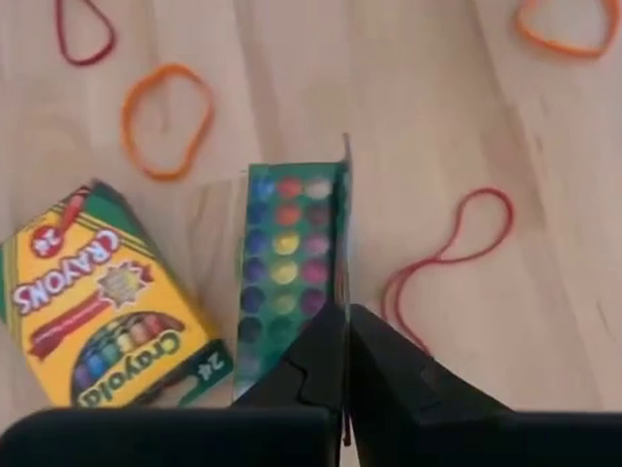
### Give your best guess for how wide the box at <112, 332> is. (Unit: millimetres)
73

